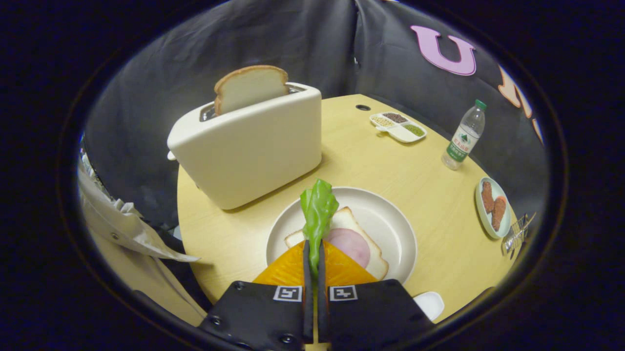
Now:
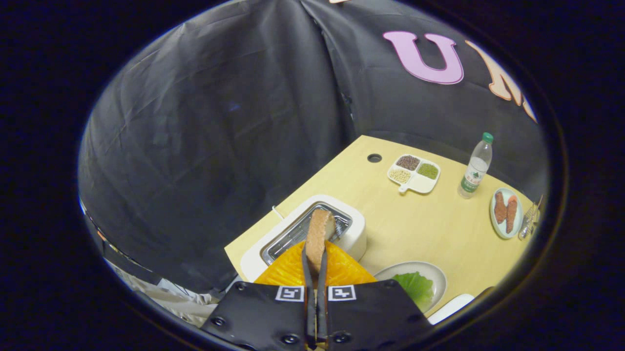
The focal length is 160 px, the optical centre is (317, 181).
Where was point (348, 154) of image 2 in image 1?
[340, 100]
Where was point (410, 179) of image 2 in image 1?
[392, 127]
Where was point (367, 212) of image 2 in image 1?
[336, 135]
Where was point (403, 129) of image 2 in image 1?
[402, 99]
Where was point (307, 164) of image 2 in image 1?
hidden
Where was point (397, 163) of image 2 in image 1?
[384, 114]
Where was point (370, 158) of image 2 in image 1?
[359, 107]
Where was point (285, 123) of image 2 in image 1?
[292, 65]
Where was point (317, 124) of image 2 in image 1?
[321, 74]
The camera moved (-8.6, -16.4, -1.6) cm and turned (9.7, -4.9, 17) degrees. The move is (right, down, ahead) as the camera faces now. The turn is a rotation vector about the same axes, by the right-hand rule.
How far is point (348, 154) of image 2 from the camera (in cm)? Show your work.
Same point in image 1: (340, 100)
Lens distortion: too large to triangulate
Estimated depth ≈ 64.1 cm
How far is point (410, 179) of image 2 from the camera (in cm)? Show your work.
Same point in image 1: (392, 127)
Lens distortion: too large to triangulate
Estimated depth ≈ 42.7 cm
